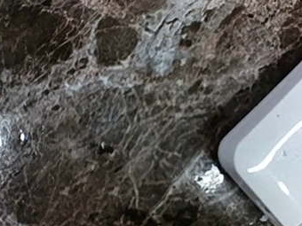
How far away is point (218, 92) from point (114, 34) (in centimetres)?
4.2

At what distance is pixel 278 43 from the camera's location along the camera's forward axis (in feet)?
0.36

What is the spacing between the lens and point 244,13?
0.356 ft

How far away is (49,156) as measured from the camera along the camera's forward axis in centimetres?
10.3

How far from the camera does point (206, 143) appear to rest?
4.23 inches

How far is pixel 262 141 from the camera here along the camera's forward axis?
9.1 cm

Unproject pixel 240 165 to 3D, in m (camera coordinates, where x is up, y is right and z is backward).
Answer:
(-0.016, 0.027, -0.090)

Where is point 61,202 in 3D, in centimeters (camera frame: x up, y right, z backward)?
(-3.2, -3.2, -10.3)

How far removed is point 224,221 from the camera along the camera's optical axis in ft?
0.36

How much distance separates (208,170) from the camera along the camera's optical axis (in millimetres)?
108

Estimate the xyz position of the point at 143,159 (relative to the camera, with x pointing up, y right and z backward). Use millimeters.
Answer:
(-16, -3, -106)

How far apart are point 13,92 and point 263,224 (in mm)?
107

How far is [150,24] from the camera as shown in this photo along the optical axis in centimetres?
10.5

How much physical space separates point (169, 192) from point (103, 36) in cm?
5.9

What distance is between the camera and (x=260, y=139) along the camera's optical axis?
0.298ft

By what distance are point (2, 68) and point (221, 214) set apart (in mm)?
97

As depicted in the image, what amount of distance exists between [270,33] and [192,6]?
0.107 feet

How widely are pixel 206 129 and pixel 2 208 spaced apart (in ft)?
0.27
